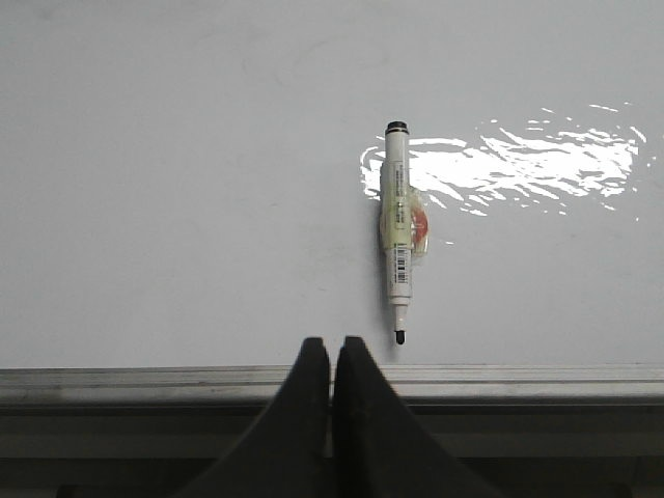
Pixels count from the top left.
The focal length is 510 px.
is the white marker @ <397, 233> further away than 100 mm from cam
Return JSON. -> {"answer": true}
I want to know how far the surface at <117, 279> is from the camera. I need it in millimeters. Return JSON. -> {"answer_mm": 315}
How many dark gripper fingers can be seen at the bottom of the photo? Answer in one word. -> Two
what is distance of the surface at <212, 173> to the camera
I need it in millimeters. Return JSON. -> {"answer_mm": 342}
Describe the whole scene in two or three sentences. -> A white marker with a black tip pointing down is in front of a pale, glossy board, with a yellowish and red patch behind it. Bright light reflects off the board to the right, and a metal-looking rail runs along its lower edge. Dark gripper fingers reach up from the bottom of the photo.
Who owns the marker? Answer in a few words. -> The photo can't show that.
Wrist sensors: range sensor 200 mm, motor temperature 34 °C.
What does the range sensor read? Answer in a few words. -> 200 mm
